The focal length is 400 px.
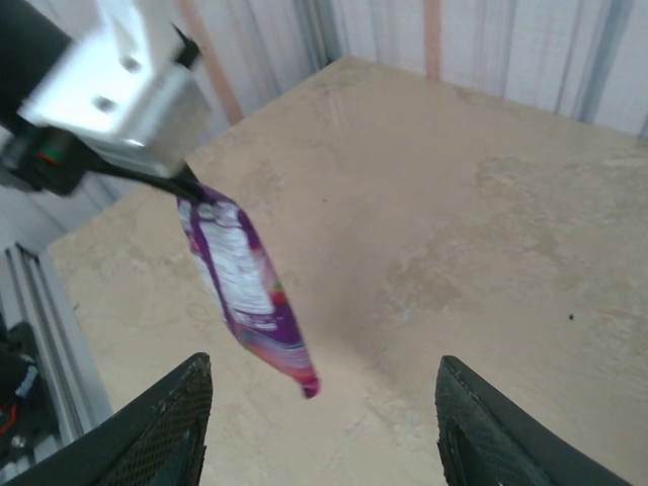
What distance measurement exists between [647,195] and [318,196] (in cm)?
40.4

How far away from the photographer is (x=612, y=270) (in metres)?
0.408

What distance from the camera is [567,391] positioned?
1.136 ft

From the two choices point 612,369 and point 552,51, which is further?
point 552,51

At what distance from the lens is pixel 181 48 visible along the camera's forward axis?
166mm

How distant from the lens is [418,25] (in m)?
0.680

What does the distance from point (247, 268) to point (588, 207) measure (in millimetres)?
424

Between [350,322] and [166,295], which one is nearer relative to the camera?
[350,322]

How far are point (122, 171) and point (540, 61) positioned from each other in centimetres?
58.1

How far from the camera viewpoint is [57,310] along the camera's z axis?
576 mm

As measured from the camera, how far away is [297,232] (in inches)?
21.85

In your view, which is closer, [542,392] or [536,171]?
[542,392]

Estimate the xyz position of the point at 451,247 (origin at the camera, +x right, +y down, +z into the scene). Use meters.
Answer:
(0.155, 0.008, 0.476)

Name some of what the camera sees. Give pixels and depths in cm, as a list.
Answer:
- packet (243, 284): 25.9 cm

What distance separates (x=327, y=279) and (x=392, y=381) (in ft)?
0.482

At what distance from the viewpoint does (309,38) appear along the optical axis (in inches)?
34.47

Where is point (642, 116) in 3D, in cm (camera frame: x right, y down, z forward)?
(40.6, -15.7, 50.1)

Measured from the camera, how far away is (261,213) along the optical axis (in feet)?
1.965
